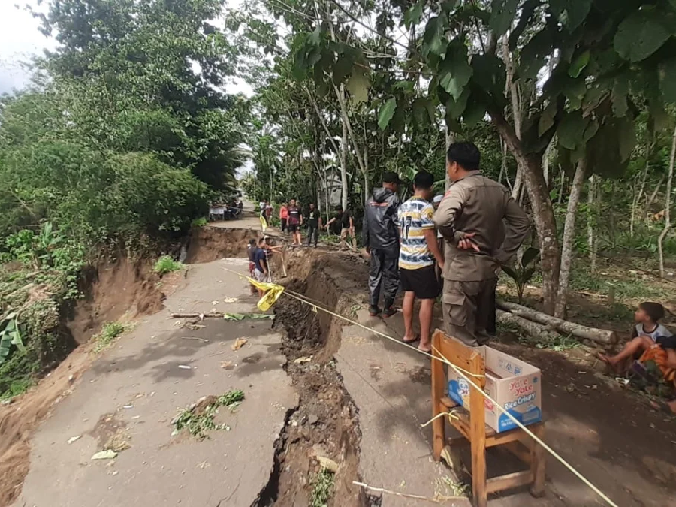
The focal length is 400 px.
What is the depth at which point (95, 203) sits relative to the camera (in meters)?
13.2

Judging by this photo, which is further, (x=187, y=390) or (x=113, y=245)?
(x=113, y=245)

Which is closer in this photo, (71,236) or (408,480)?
(408,480)

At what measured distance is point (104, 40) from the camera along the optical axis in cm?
1787

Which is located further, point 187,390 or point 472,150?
point 187,390

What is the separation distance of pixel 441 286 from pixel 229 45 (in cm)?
1399

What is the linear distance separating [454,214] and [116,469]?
3528mm

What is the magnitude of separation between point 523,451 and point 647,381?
176 cm

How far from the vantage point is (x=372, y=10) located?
759 cm

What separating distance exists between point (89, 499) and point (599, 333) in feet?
15.2

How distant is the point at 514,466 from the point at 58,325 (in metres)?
12.1

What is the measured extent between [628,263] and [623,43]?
326 inches

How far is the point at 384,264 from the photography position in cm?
480

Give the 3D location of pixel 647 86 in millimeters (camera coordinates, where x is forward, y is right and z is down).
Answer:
(1907, 1504, -808)

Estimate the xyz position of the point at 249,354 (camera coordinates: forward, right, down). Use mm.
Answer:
(5630, -1216, 1407)

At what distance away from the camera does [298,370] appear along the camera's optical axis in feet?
16.2

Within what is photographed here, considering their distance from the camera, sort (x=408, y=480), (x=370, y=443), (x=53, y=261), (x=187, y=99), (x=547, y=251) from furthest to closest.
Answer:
(x=187, y=99) > (x=53, y=261) > (x=547, y=251) > (x=370, y=443) > (x=408, y=480)

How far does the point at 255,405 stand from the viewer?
4.20m

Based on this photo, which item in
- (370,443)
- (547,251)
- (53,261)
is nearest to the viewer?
(370,443)

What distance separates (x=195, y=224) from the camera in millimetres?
17290

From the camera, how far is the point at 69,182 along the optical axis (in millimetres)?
12734

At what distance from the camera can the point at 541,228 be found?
3.98 metres

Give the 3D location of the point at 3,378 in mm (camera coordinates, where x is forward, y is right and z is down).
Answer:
(9053, -7311, 2730)
